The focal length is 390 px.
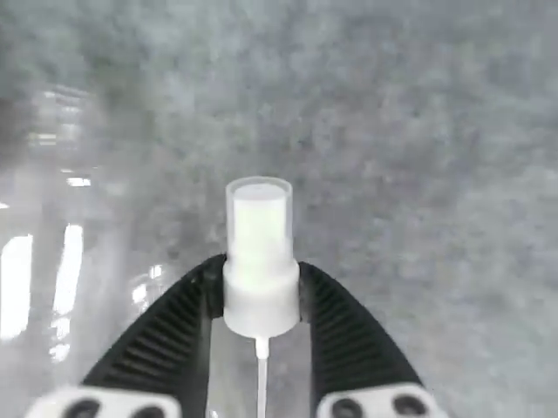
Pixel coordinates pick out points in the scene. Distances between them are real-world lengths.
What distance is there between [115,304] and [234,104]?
8.6 cm

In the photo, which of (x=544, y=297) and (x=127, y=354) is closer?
(x=127, y=354)

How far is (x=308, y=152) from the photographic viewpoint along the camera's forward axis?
0.434ft

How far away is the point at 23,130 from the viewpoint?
4.99 inches

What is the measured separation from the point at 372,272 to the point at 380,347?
0.057m

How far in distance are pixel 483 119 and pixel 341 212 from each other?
0.056m

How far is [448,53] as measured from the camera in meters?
0.126

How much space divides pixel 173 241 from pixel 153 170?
1.04 inches

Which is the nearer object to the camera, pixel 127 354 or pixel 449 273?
pixel 127 354

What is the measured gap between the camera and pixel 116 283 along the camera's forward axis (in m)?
0.145

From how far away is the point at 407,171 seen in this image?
0.136m

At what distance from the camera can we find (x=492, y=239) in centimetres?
14.6

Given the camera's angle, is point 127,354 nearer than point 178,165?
Yes

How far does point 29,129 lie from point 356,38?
10.8 centimetres

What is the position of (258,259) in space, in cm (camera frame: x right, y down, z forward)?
(-0.8, 1.5, 11.9)

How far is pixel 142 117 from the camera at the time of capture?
127mm

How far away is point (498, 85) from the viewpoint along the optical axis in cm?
12.9

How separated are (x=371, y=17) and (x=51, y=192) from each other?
11.9 cm

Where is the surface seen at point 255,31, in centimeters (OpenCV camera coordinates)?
(-1.0, -5.6, 12.3)

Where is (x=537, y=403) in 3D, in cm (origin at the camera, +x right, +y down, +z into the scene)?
(11.1, 8.6, 17.2)

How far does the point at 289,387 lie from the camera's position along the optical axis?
0.536 feet
